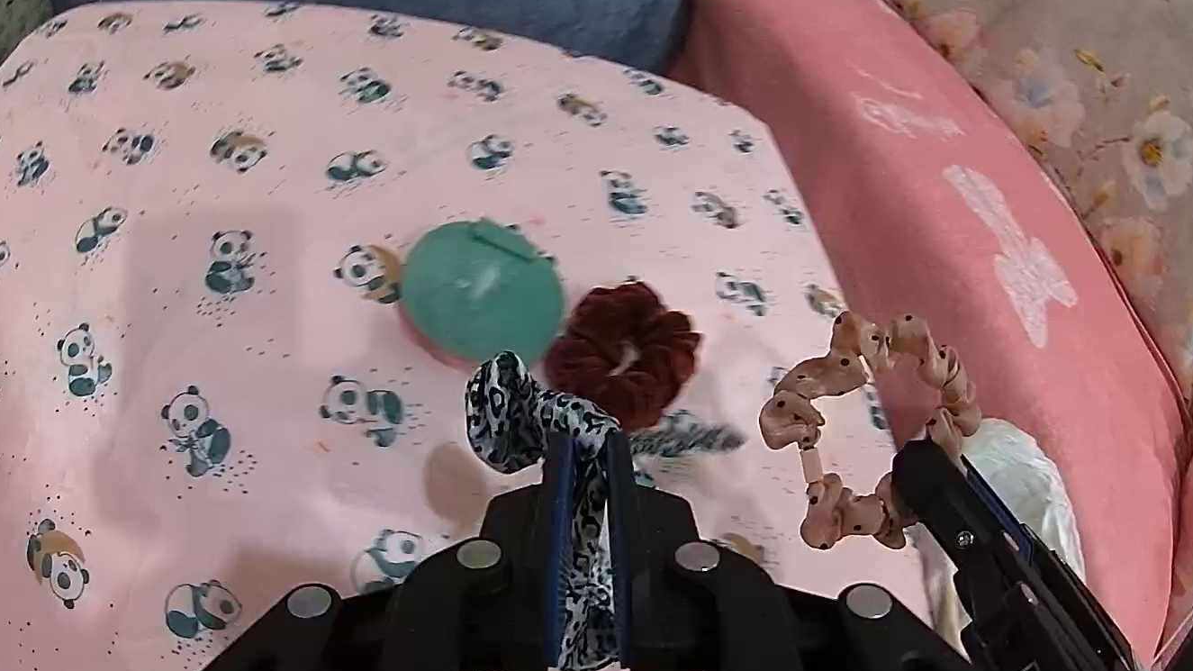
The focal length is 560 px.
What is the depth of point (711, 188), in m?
0.38
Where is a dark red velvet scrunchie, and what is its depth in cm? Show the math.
Pixel: (624, 317)
Edges: (570, 316), (679, 389)
Size in the image = √((679 - 570)² + (389 - 316)²) = 131 px
Real size ≈ 6.1 cm
Depth = focal length · real size / size in the image = 560 · 6.1 / 131 = 26.1 cm
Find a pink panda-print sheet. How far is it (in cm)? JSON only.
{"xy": [164, 407], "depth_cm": 17.6}
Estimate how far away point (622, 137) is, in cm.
37.4
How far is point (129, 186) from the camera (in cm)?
21.5
